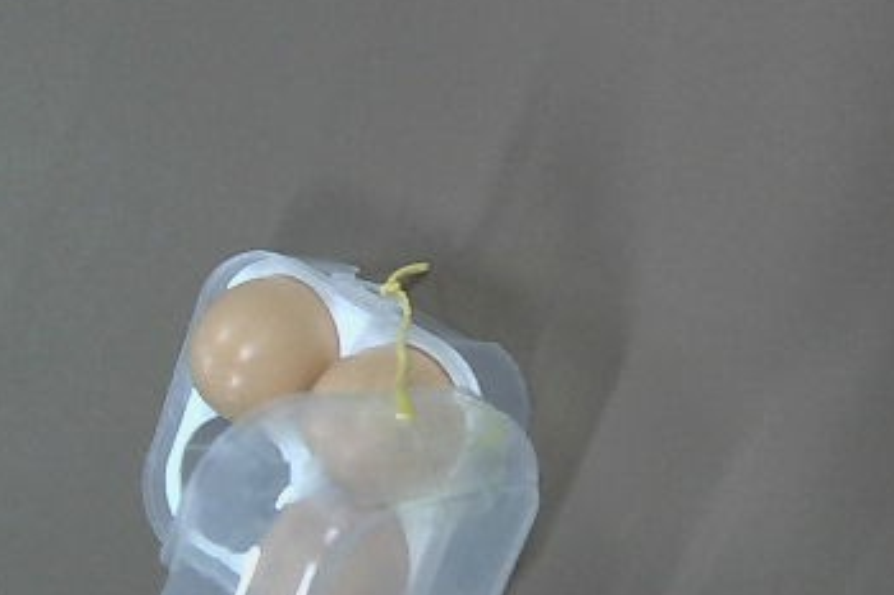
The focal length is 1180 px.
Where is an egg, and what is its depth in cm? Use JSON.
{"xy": [266, 335], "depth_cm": 33.1}
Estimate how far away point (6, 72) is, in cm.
43.4
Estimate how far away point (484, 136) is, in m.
0.35
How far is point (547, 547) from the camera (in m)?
0.35
